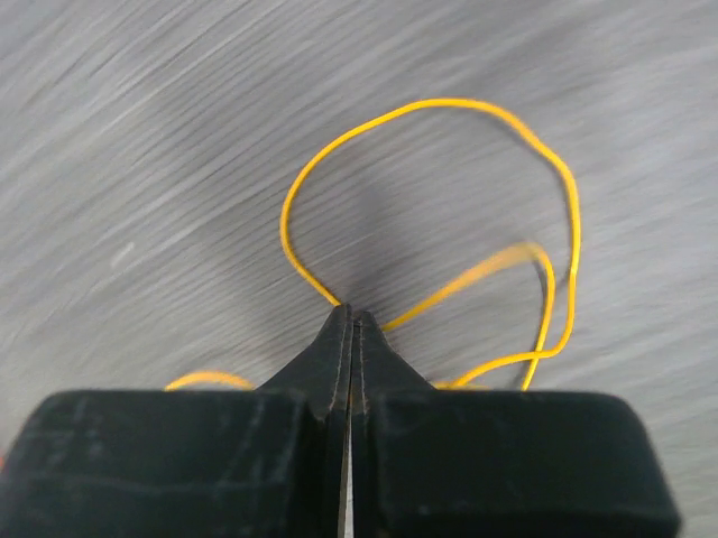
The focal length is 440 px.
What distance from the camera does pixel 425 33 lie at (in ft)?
0.436

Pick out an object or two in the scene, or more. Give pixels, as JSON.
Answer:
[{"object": "yellow strand", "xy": [426, 104]}]

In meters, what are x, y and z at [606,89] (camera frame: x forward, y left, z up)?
(0.129, -0.073, 0.053)

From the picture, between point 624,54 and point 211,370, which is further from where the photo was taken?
point 211,370

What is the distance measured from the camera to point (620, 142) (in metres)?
0.132

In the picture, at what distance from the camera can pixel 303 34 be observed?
0.453 feet

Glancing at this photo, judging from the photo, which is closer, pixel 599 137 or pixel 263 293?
pixel 599 137

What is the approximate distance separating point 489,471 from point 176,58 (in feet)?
0.520

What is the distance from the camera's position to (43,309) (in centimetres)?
17.3

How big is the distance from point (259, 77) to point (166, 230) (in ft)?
0.208

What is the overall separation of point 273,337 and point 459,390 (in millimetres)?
133

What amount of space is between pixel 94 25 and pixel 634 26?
0.170m

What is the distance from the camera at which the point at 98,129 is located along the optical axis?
0.506ft

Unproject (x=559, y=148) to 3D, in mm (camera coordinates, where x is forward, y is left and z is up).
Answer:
(134, -61, 37)

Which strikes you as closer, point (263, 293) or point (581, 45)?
point (581, 45)

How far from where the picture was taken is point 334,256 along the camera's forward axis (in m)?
0.152

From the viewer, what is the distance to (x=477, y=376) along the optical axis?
0.154m

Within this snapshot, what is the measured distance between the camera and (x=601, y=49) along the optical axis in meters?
0.127
